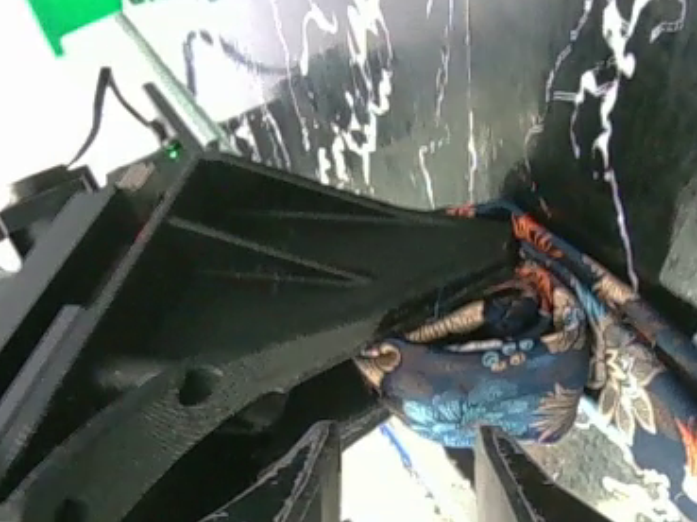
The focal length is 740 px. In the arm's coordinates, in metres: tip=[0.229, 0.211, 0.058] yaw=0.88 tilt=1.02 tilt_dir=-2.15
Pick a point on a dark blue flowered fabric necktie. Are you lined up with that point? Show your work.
Dark blue flowered fabric necktie: at (563, 333)
Where the gripper would land if it went straight down: (561, 351)
Error right in the image ≈ -0.003 m
Error up in the image ≈ 0.002 m
Image right, in the arm's axes = (cos(yaw), sin(yaw)) = (cos(0.88), sin(0.88)) = (0.637, 0.771)
Image up, in the arm's axes = (-sin(yaw), cos(yaw)) = (-0.771, 0.637)
Move = error right × image right + error up × image up = -0.003 × (0.637, 0.771) + 0.002 × (-0.771, 0.637) = (-0.003, -0.001) m
New position = tip + move = (0.229, 0.211) + (-0.003, -0.001) = (0.226, 0.210) m
Length of the move = √((-0.003)² + (-0.001)²) = 0.003 m
Lined up (within 0.02 m)? 0.003 < 0.02, so yes
